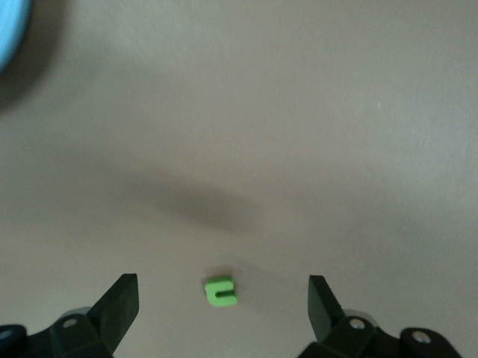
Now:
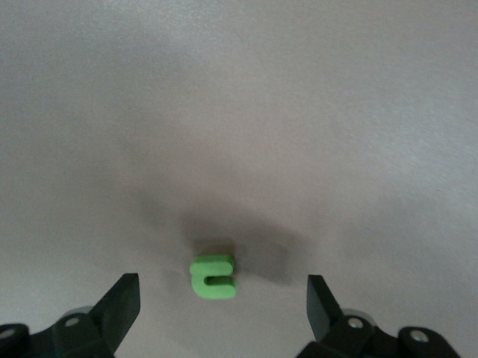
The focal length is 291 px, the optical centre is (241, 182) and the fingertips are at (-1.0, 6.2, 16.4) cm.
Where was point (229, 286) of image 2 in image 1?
[233, 297]
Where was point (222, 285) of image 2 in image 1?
[228, 296]
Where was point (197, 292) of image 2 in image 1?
[210, 302]
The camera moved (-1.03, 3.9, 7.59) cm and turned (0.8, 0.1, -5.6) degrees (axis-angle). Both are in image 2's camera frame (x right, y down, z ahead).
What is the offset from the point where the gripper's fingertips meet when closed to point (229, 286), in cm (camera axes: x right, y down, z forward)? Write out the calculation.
Same point in image 1: (233, 297)
Lens distortion: small
Without the rotation = (233, 297) rotated by (-0.8, -0.1, 5.6) degrees = (221, 300)
Shift in y = 300 - 286 = 14 px
Pixels from centre = 300 - 182 = 118 px
Depth = (focal length * move down - pixels from centre * move ahead) / shift = (291 * 3.9 - 118 * 7.59) / 14 = (1134.9 - 895.62) / 14 = 239.28 / 14 = 17.1 cm
Right of the camera = (x - centre x) * depth / focal length = (229 - 241) * 17.1 / 291 = -0.7 cm
Down from the camera = (y - centre y) * depth / focal length = (286 - 182) * 17.1 / 291 = 6.1 cm
From the fingertips = (right, down, depth) - fingertips = (-0.7, 6.1, 17.1) - (-1.0, 6.2, 16.4) = (0.3, -0.1, 0.7) cm
Between the fingers? yes
